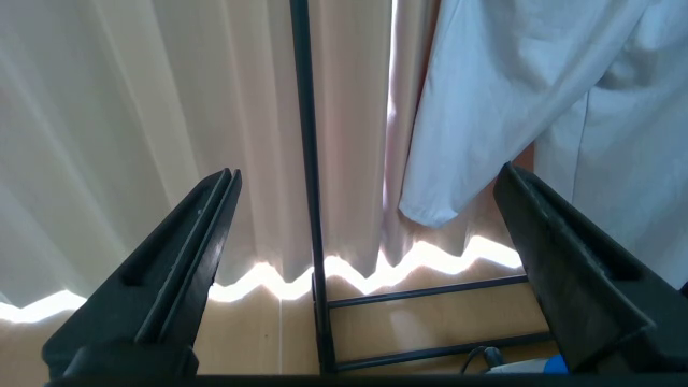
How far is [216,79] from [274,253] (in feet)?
1.536

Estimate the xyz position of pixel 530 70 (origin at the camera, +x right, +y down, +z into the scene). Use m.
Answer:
(0.303, -0.193, 0.554)

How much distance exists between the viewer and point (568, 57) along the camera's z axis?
1.690 feet

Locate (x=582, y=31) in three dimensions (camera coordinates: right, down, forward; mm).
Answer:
(342, -226, 491)

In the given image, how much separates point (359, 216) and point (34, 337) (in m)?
0.876

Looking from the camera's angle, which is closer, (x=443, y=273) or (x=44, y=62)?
(x=44, y=62)

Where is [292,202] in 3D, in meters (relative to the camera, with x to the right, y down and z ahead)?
(-0.111, 0.026, 0.809)

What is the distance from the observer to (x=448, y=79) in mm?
633

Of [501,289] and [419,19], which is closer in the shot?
[419,19]

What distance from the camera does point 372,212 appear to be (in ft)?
2.744

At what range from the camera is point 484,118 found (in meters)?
0.642

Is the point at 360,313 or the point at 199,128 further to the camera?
the point at 360,313

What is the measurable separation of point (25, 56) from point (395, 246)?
0.829m

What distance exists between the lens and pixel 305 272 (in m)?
0.949

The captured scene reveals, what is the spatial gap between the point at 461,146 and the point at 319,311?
0.453 m

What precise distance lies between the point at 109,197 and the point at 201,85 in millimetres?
331

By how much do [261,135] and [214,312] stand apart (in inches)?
19.81

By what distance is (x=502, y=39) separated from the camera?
1.841 feet

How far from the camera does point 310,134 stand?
1.689 feet

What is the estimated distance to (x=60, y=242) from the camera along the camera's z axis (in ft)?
2.613

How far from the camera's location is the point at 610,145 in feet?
1.791
